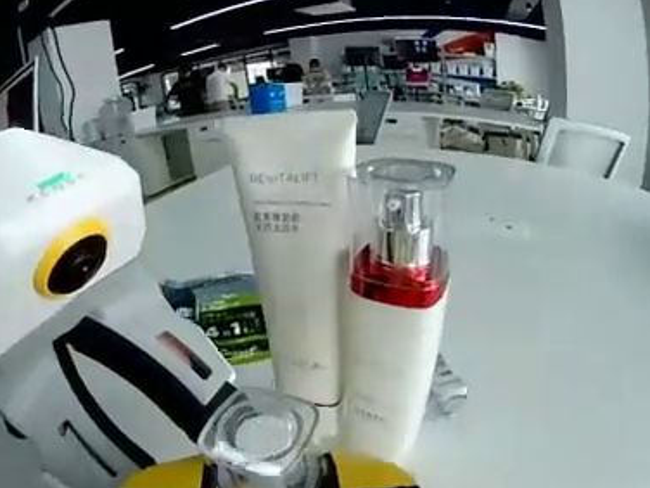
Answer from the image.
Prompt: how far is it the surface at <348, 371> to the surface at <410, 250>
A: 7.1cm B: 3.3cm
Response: A

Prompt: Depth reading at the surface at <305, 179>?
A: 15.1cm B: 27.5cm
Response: A

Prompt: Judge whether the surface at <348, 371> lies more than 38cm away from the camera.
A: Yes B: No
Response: B

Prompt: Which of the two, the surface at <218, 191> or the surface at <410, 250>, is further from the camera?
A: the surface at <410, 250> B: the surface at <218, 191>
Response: B

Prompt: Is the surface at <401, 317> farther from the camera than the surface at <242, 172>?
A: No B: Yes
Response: A

